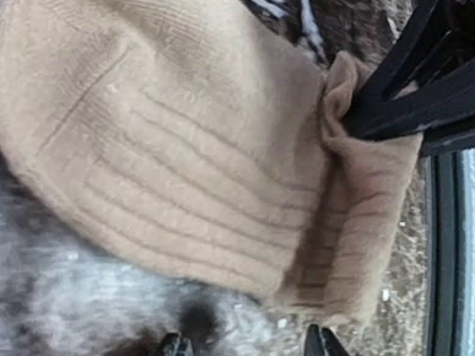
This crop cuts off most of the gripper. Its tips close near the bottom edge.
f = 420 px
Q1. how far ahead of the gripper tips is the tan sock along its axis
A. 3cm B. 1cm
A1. A

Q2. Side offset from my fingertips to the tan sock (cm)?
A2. left 2cm

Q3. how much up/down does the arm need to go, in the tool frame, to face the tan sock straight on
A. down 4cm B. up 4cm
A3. B

